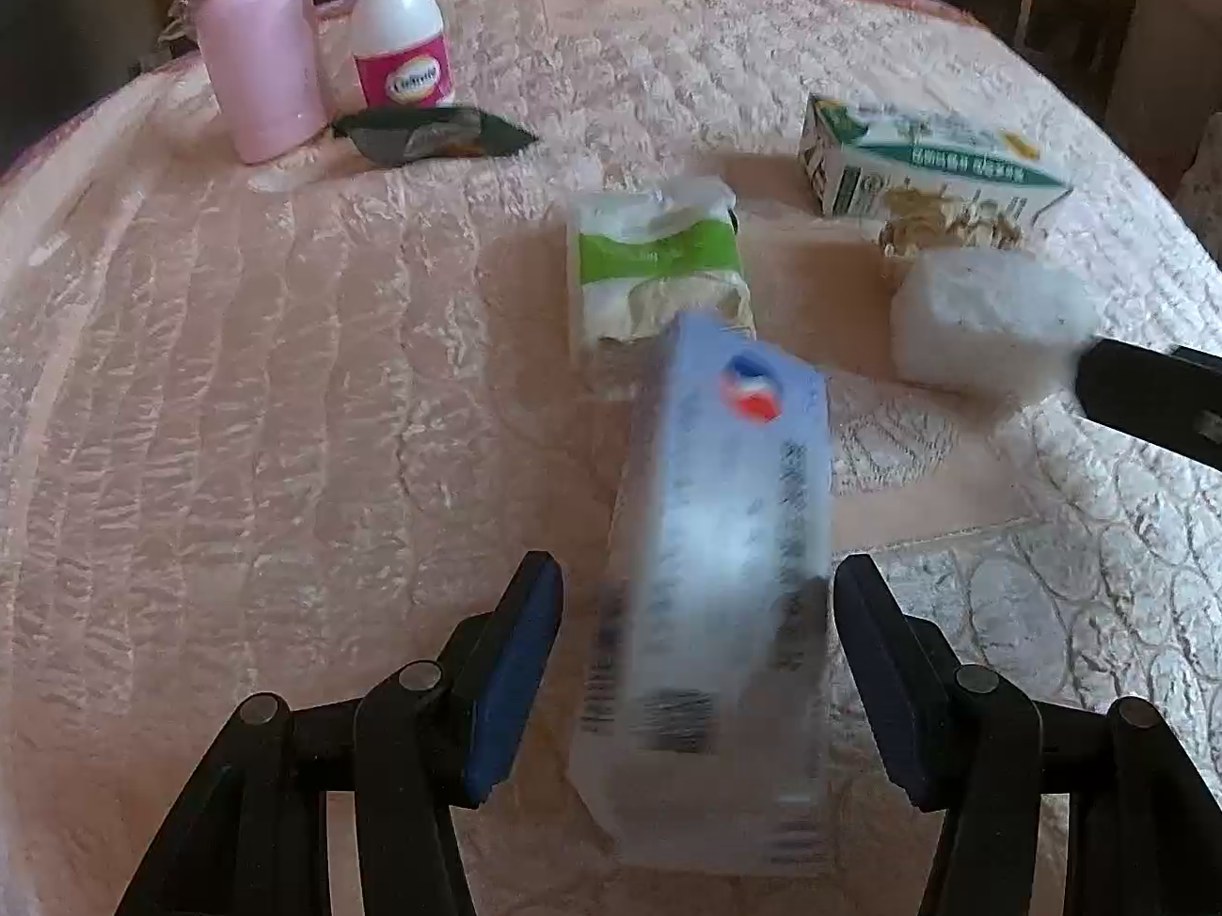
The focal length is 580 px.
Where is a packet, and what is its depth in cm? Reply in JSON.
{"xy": [696, 758], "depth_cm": 8.9}
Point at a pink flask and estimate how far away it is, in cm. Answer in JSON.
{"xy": [273, 96], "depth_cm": 20.3}
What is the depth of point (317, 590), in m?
0.126
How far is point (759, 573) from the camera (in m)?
0.111
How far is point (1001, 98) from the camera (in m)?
0.346
